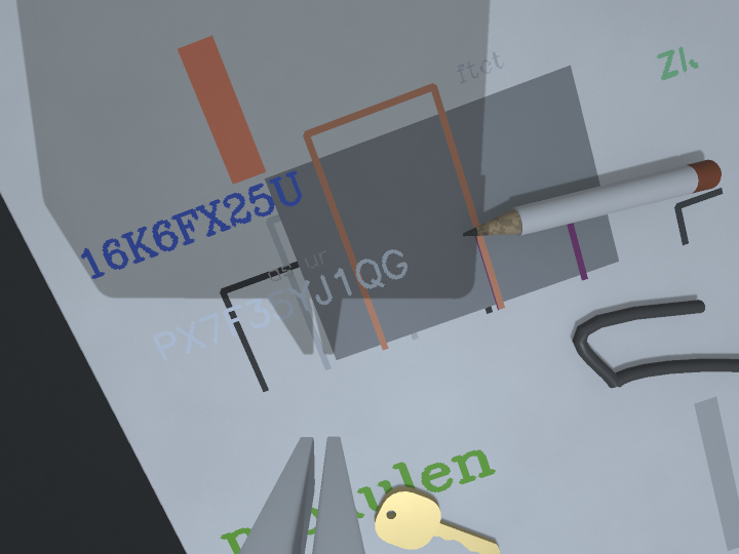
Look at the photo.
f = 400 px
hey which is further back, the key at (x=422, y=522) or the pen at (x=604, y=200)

key

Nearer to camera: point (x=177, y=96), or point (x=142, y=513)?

point (x=177, y=96)

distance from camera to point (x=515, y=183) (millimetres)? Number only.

140

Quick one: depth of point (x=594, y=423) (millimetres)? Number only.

157

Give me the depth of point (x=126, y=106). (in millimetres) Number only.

133

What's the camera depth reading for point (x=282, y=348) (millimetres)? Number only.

149

